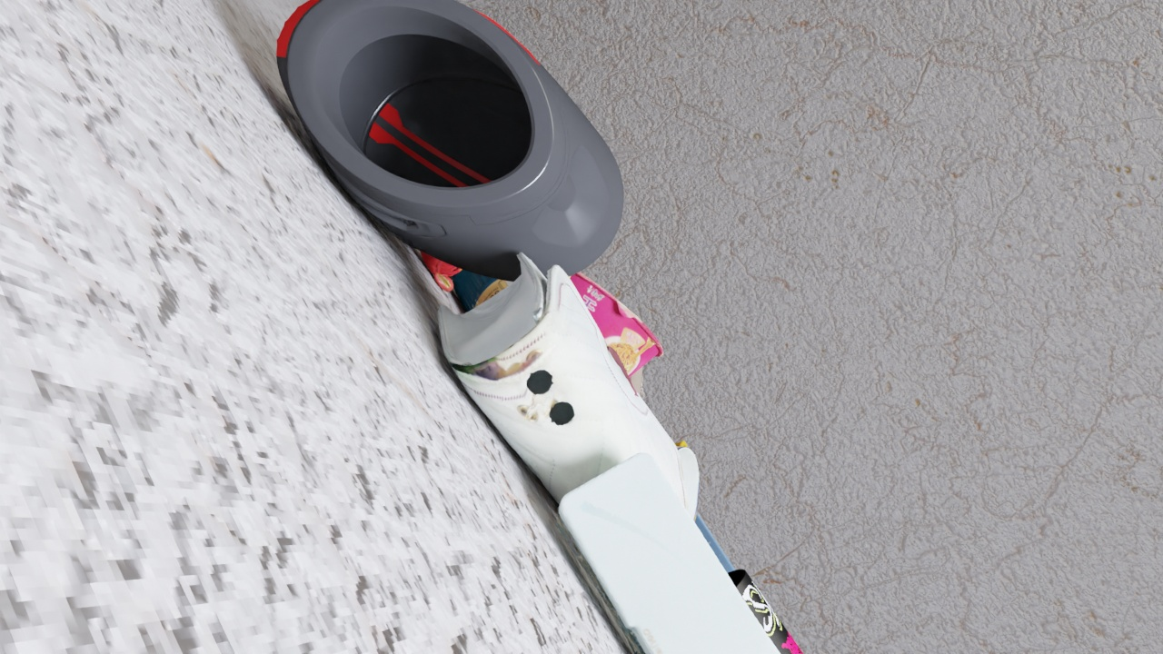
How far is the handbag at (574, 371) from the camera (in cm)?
58.1
